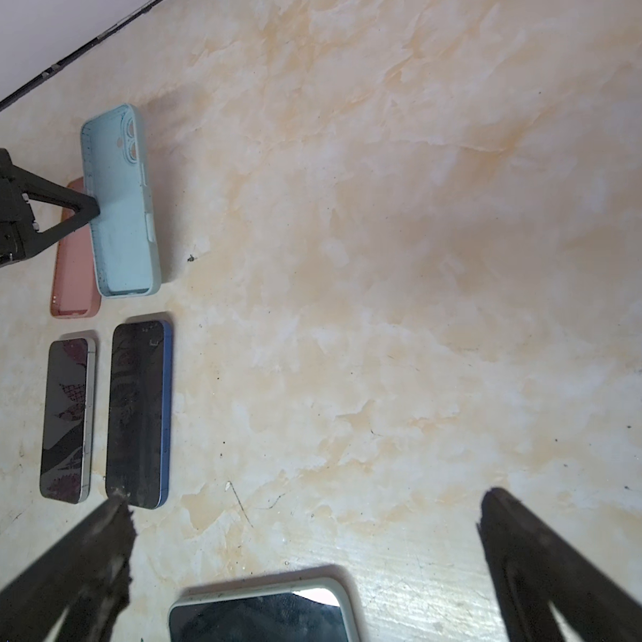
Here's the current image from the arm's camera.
Is there more horizontal room between the pink case near column 75, row 290 and the left edge of the photo than between it and the right edge?
No
Suppose the image is mirrored so that its left and right trade places. Is the pink case near column 75, row 290 then on the right or left side?
Right
